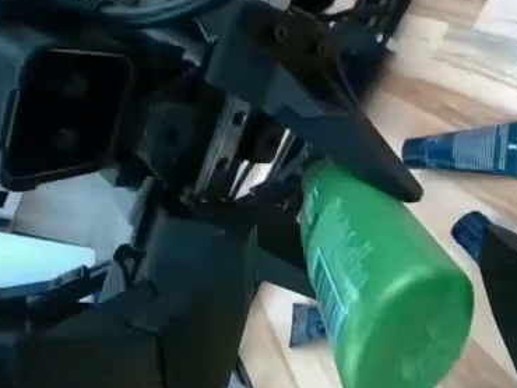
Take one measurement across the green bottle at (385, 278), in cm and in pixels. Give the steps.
Physical span ~ 3.4 cm
Endpoints: (318, 299), (450, 259)
Span in the image = sqrt((450 - 318)**2 + (299 - 259)**2) = 138 px
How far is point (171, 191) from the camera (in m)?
0.178
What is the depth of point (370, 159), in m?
0.141
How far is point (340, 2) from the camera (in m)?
0.614
